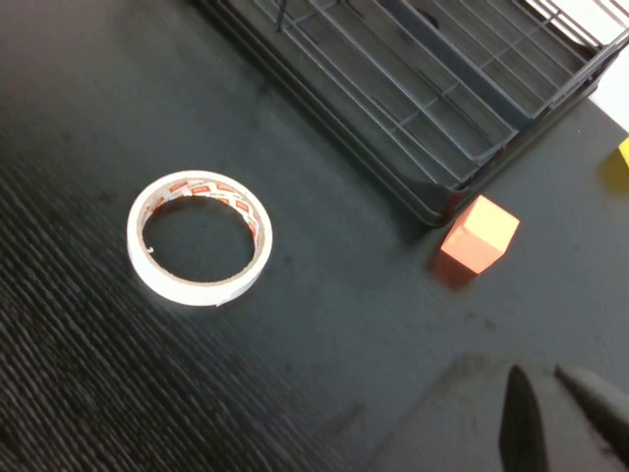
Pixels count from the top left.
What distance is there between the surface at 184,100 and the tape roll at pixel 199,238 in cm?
11.8 cm.
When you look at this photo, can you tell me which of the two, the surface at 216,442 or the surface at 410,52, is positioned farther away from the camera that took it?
The surface at 410,52.
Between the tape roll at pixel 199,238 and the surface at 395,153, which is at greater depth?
The surface at 395,153.
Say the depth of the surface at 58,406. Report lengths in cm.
33.3 cm.
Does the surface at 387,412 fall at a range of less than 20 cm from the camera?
No.
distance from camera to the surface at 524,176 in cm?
53.2 cm.
